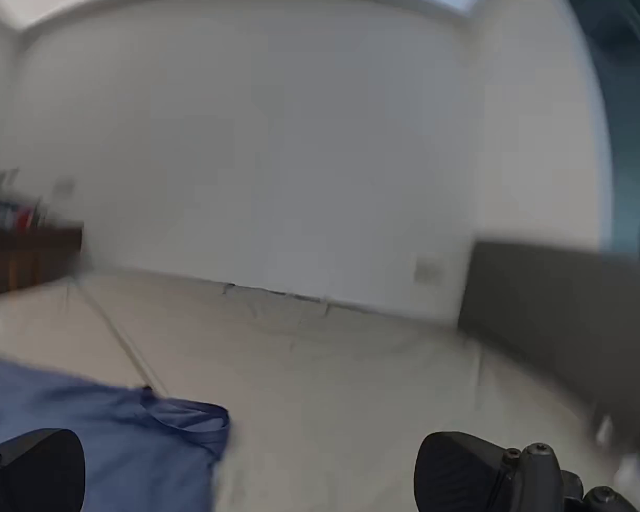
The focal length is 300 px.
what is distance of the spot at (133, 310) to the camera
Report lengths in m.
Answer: Approx. 0.683 m.
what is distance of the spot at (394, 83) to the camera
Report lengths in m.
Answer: Approx. 1.479 m.
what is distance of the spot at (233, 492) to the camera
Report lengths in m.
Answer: Approx. 0.274 m.
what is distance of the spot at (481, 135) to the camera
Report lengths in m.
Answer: Approx. 1.541 m.
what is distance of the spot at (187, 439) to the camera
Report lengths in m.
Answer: Approx. 0.328 m.
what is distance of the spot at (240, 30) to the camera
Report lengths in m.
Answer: Approx. 1.374 m.
